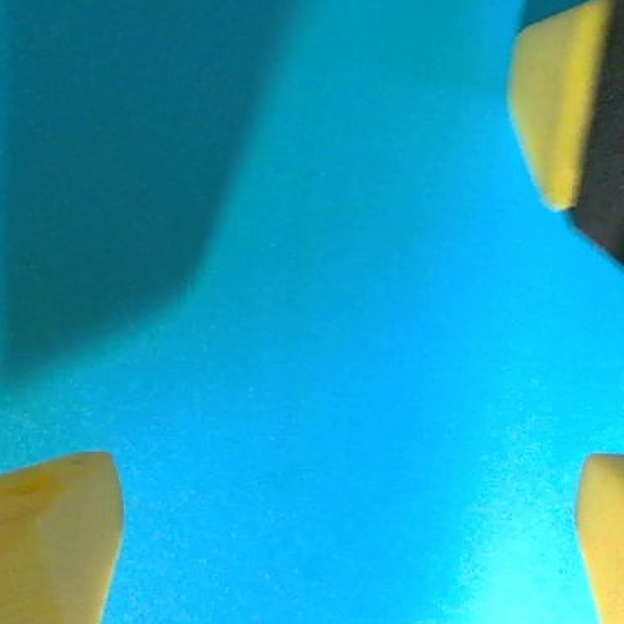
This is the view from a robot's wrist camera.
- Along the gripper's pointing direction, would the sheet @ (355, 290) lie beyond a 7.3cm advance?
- no
